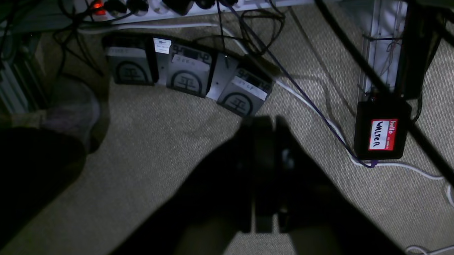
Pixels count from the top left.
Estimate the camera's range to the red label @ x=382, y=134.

Close to 53.9 centimeters.

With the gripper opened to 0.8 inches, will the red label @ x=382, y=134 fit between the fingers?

no

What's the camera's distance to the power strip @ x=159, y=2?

43.1 centimeters or so.

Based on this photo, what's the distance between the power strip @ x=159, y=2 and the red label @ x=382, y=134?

Roughly 46.4 centimeters in a straight line.

